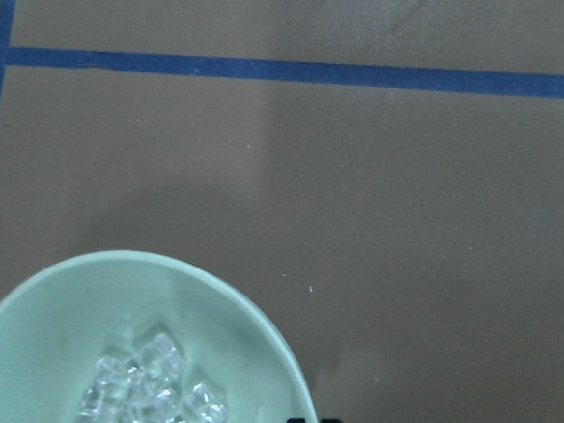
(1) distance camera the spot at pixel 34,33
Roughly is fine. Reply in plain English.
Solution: 23 cm, roughly.
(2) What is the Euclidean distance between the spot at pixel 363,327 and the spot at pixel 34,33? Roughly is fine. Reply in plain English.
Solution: Roughly 22 cm in a straight line.
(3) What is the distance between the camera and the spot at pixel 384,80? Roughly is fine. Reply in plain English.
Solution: 20 cm, roughly.
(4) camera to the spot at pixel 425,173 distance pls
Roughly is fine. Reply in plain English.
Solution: Estimated at 20 cm.
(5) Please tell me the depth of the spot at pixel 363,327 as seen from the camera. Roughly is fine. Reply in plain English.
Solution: Approximately 20 cm.
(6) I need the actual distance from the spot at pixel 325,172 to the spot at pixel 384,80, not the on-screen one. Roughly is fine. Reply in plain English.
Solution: They're about 5 cm apart.
